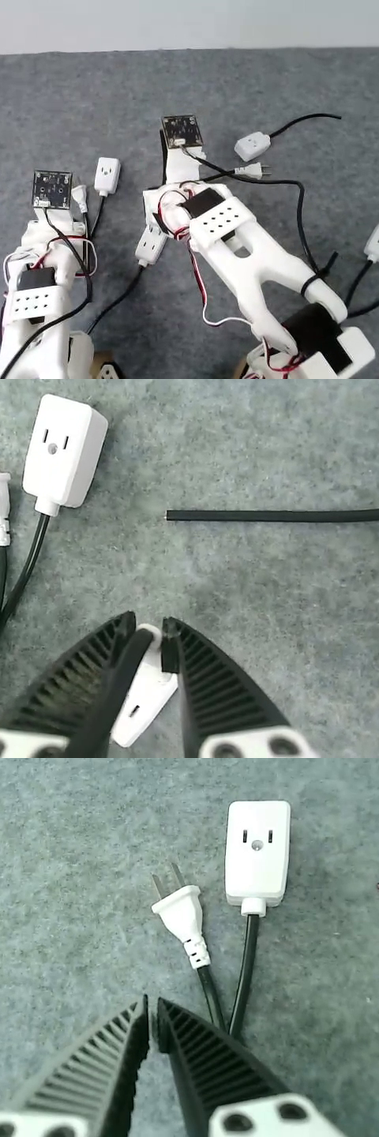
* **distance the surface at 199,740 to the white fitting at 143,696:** 9.9 cm
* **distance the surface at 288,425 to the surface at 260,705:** 14.8 cm
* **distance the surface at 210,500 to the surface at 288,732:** 13.5 cm
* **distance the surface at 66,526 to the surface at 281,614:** 13.0 cm
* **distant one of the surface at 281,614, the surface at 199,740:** the surface at 281,614
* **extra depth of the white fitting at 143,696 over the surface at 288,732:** 9.3 cm
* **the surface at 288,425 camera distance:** 18.7 cm
